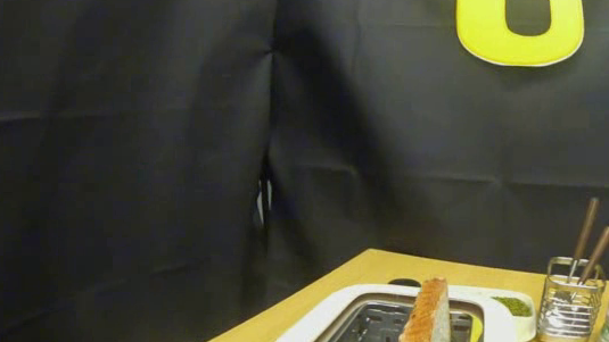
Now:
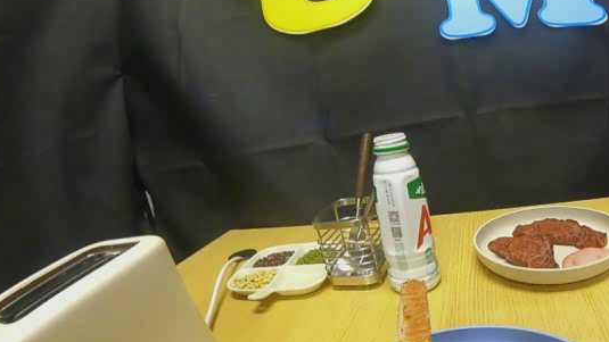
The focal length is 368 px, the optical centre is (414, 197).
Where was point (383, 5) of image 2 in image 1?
[582, 56]
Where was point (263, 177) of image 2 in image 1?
[428, 205]
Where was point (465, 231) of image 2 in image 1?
out of view
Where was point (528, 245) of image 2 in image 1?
out of view
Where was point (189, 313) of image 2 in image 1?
out of view
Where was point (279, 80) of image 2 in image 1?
[471, 107]
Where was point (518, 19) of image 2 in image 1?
out of view
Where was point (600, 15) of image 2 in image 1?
out of view
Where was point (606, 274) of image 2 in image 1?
out of view
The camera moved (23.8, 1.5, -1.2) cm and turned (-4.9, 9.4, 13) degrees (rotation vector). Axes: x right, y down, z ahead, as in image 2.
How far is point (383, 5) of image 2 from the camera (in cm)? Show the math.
Match in image 1: (582, 56)
Lens distortion: too large to triangulate
Depth by eye ≈ 67.8 cm
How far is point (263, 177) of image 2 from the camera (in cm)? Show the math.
Match in image 1: (428, 205)
Lens distortion: too large to triangulate
Depth by eye ≈ 78.0 cm
